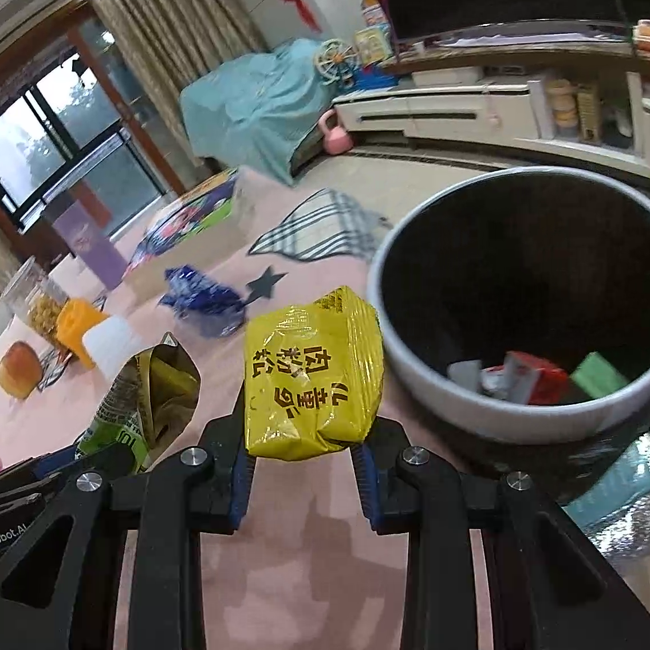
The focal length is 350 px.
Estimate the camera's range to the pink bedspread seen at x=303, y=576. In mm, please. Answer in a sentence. The camera sees the pink bedspread seen at x=303, y=576 at a depth of 113 millimeters.
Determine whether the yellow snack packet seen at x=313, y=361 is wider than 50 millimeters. No
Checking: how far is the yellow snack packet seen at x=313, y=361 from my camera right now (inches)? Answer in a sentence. The depth of the yellow snack packet seen at x=313, y=361 is 3.3 inches.
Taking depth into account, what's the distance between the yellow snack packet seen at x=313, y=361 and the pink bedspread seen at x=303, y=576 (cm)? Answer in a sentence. Taking depth into account, the yellow snack packet seen at x=313, y=361 and the pink bedspread seen at x=303, y=576 are 10.3 centimeters apart.
